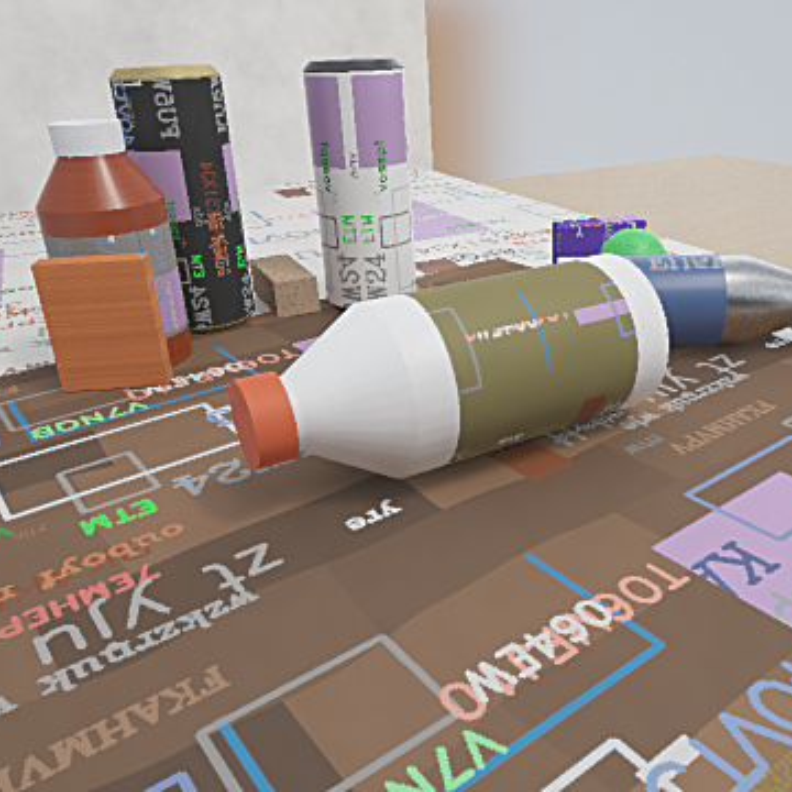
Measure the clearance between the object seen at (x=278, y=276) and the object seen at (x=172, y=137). 0.9 centimetres.
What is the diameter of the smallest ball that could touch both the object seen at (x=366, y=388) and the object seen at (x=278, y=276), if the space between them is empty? 15.8 centimetres.
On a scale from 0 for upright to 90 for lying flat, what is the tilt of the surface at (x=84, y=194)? 34 degrees.
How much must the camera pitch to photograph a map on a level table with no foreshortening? 66 degrees.
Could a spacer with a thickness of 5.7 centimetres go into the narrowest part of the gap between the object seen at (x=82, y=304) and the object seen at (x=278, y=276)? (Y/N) Y.
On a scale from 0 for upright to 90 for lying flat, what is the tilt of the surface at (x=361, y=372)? 35 degrees.
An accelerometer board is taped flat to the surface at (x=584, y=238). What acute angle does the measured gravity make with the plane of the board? 1 degree.
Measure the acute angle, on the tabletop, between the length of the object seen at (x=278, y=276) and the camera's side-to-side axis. 68 degrees.
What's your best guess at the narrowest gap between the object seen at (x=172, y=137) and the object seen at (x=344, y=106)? 4.1 centimetres.
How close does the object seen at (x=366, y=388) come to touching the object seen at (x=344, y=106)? 13.0 centimetres.
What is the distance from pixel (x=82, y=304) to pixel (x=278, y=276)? 12.5 centimetres.
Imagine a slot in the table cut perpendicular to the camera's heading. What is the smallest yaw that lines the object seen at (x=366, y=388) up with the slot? 26 degrees.
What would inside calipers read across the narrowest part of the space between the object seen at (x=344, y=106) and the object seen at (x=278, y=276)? 0.6 centimetres.
